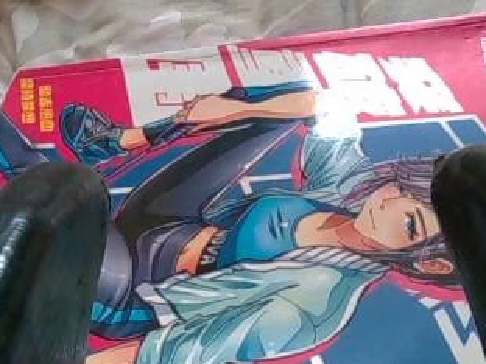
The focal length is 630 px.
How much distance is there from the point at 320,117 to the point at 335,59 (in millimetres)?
30

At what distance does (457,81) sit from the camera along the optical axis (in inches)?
7.86

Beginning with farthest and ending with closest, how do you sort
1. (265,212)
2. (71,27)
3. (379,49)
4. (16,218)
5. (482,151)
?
(71,27)
(379,49)
(265,212)
(482,151)
(16,218)

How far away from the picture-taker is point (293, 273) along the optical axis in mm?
166

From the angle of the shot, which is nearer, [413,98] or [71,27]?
[413,98]

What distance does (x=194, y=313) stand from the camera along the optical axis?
0.165 m

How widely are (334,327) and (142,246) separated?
0.064 meters

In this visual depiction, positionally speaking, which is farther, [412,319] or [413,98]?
[413,98]

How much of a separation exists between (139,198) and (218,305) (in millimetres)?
51

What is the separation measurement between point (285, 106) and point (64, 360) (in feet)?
0.478

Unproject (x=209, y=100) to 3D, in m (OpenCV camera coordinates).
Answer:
(-0.012, -0.029, 0.221)

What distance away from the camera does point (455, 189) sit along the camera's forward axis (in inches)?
3.76

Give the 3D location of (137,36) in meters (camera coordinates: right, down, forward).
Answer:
(-0.044, -0.062, 0.267)

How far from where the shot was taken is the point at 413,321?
0.149 metres

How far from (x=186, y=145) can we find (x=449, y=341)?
0.350ft

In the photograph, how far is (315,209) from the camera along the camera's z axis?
179mm

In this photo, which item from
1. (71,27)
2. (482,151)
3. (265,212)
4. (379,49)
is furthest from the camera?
(71,27)

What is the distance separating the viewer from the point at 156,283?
0.175m

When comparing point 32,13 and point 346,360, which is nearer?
point 346,360

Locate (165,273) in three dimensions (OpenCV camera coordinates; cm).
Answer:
(-2.2, 2.6, 17.6)

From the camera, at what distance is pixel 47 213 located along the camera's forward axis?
73 mm

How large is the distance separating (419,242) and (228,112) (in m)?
0.083

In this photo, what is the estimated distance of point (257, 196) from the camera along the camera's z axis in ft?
0.614
